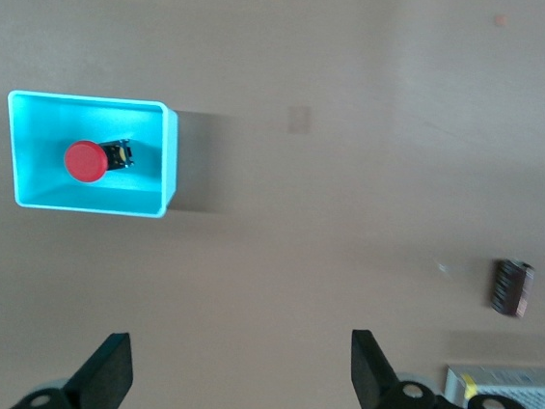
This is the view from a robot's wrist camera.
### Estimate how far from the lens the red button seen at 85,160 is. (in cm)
33.5 centimeters

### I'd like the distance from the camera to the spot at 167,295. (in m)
0.453 meters

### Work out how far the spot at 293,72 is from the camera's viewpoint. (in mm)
394 millimeters

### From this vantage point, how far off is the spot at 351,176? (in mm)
420 millimeters

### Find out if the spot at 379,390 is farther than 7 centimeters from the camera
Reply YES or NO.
YES

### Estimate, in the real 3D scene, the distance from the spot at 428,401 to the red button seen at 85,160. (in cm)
32.9 centimeters

